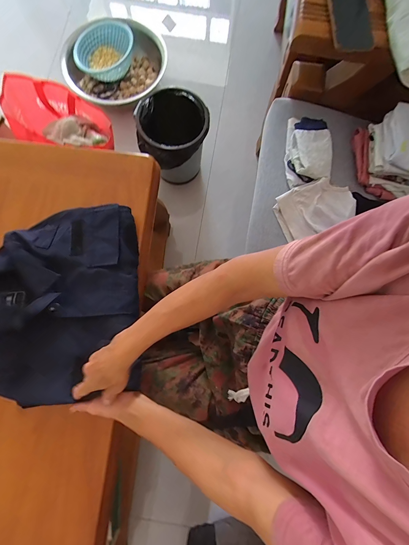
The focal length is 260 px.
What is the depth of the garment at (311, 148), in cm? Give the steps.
Edges: (302, 117), (302, 184)
Actual size ≈ 16.1 cm
Apparent size = 184 − 117 = 67 px
Distance from the camera = focal length × actual size / apparent size = 260 × 16.1 / 67 = 62.5 cm
